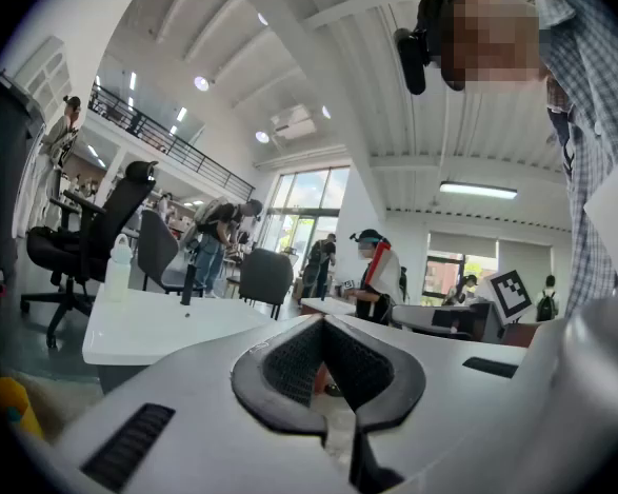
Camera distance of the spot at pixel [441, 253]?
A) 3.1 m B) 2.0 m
A
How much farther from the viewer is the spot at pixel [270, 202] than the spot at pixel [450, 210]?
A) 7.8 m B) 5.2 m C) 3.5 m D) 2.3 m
C
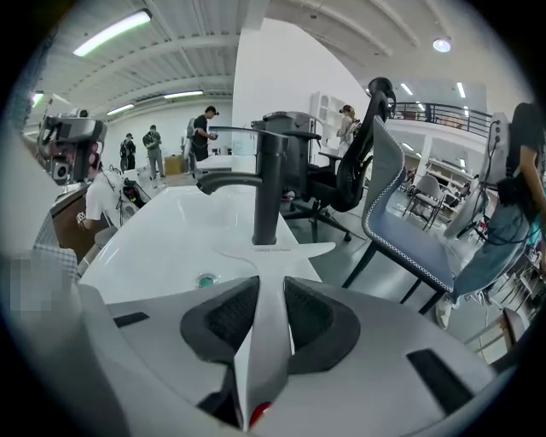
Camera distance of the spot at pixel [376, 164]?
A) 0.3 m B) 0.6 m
A
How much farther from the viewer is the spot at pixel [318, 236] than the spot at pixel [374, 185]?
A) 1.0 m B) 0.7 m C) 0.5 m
B
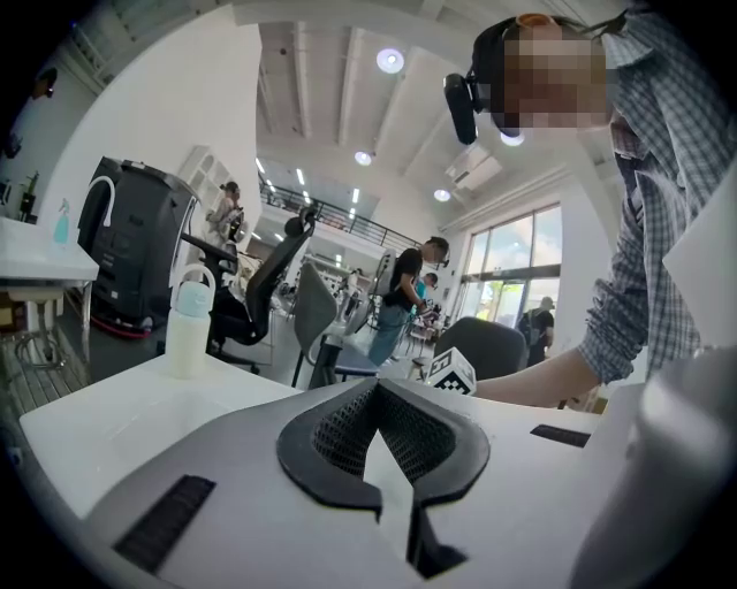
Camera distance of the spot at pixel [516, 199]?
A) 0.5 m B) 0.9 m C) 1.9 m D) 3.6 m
D
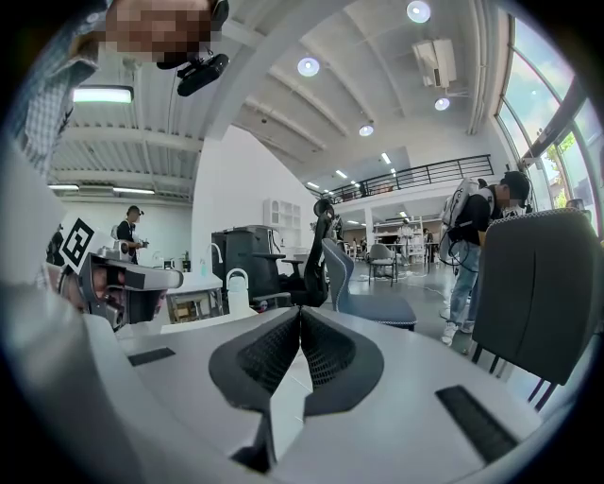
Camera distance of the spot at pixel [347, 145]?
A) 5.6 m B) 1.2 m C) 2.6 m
A
